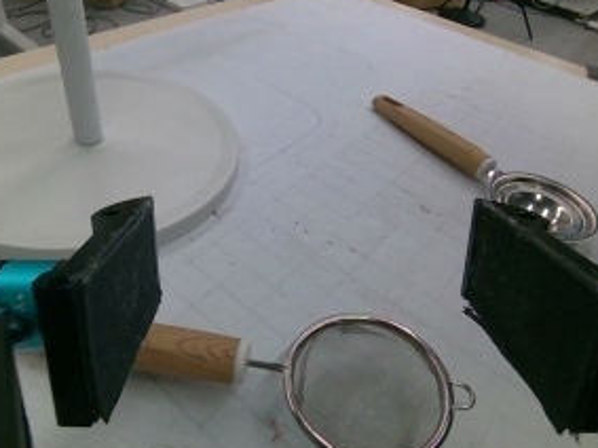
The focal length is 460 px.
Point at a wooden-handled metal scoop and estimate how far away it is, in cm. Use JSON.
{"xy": [529, 191], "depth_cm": 33.3}
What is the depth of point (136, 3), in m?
2.23
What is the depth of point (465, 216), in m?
0.32
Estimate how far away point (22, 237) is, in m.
0.24
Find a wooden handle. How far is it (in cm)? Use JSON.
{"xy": [463, 155], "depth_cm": 34.9}
